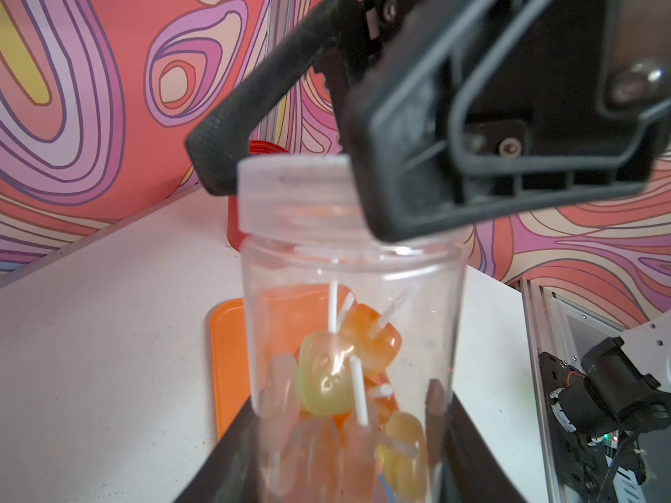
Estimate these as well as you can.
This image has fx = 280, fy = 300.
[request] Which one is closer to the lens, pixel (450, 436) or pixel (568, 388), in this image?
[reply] pixel (450, 436)
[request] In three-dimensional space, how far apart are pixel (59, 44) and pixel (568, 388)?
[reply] 0.795 m
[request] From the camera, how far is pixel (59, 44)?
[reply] 0.331 m
